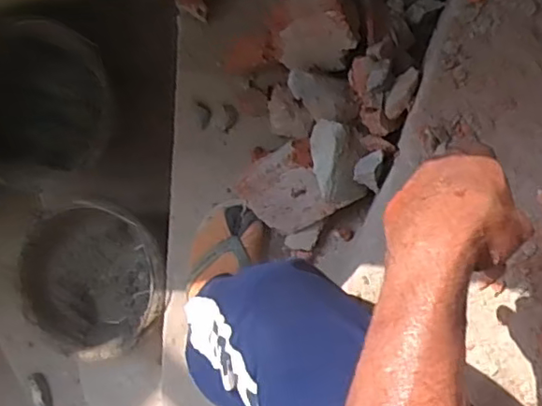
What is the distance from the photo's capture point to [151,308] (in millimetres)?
904

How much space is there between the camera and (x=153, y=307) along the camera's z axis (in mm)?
905

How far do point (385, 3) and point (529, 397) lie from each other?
0.512 meters

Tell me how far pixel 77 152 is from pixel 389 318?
776mm

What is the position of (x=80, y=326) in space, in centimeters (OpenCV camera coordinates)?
(-31.2, 20.4, 99.9)

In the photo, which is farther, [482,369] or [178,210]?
[178,210]

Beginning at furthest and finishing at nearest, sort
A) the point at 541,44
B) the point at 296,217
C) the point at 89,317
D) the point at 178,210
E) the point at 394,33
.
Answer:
the point at 89,317 > the point at 178,210 > the point at 296,217 > the point at 394,33 > the point at 541,44

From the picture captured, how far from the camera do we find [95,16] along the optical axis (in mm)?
949

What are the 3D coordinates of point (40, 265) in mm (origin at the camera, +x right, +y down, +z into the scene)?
(-361, 98, 962)

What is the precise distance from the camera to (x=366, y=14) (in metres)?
0.720

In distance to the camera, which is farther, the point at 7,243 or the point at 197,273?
the point at 7,243

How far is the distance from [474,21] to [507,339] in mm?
366

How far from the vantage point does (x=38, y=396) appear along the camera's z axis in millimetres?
1298

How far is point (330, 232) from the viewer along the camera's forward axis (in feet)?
2.820

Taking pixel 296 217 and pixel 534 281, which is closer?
pixel 534 281

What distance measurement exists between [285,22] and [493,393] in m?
0.519

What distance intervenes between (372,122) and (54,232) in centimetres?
54.9

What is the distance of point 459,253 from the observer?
31.5 cm

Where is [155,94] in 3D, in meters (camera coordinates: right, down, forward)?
(-0.196, -0.185, 1.031)

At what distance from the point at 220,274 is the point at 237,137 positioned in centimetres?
19.9

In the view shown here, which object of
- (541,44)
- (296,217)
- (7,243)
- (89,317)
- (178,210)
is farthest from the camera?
(7,243)

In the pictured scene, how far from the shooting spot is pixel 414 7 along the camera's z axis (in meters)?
0.744

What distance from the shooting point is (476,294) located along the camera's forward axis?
677mm
